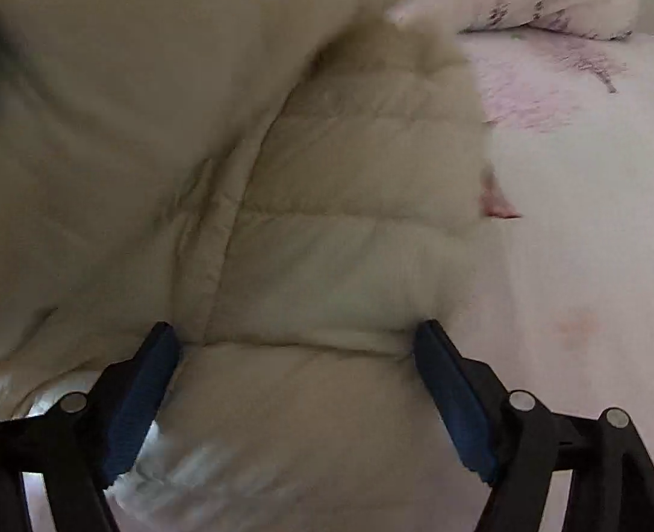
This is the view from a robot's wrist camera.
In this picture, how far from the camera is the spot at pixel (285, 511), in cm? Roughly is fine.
10 centimeters.
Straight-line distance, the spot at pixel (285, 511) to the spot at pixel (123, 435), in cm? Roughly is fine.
6 centimeters.
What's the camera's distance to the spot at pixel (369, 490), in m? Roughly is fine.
0.10 meters.
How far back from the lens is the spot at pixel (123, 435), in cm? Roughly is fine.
7 centimeters.
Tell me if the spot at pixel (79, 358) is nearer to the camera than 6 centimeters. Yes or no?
No.
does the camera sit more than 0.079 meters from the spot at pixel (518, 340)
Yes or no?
Yes.
